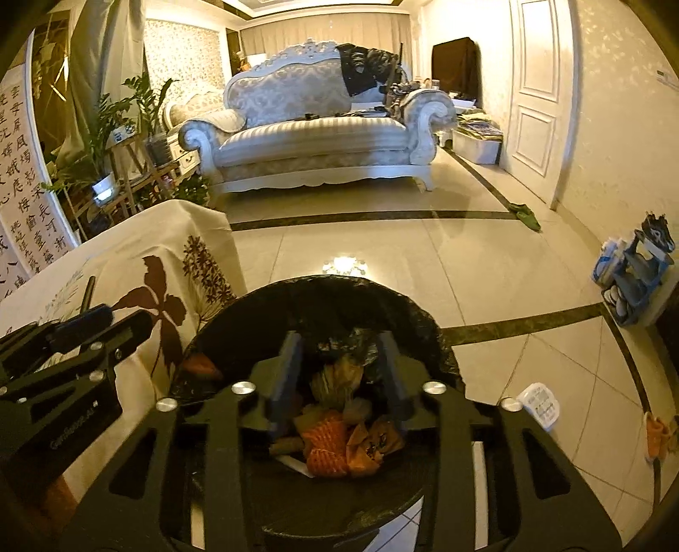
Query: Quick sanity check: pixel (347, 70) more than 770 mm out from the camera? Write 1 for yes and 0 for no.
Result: 1
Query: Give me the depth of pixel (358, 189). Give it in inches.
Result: 70.5 in
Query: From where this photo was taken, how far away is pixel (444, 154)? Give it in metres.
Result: 2.399 m
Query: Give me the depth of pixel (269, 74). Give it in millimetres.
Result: 1735 mm
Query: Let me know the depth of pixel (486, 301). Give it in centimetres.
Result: 96.6 cm
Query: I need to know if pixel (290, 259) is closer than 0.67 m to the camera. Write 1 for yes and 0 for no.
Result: 0
